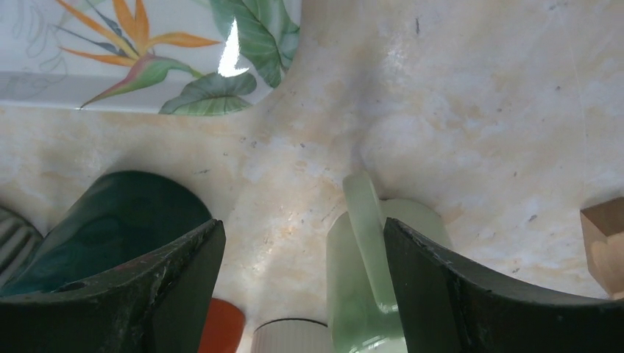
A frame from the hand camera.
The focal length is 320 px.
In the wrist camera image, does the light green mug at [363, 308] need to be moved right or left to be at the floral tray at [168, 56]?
Left
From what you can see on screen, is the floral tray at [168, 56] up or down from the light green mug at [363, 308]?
Up
